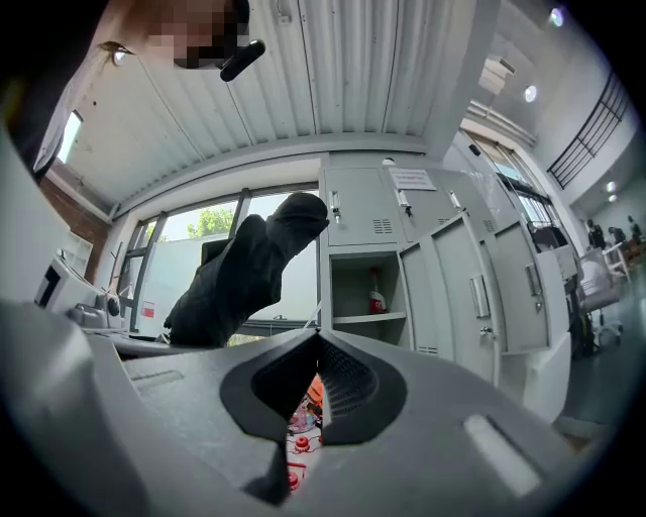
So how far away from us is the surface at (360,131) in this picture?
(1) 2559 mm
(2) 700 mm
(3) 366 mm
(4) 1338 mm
(4)

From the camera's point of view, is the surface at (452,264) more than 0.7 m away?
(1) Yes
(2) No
(2)

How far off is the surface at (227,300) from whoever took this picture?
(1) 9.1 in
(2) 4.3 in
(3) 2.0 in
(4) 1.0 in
(2)

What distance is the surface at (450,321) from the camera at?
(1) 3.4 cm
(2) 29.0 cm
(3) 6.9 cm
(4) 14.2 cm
(2)

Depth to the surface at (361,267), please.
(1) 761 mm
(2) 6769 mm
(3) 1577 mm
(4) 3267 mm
(1)

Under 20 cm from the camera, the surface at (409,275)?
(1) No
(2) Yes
(1)

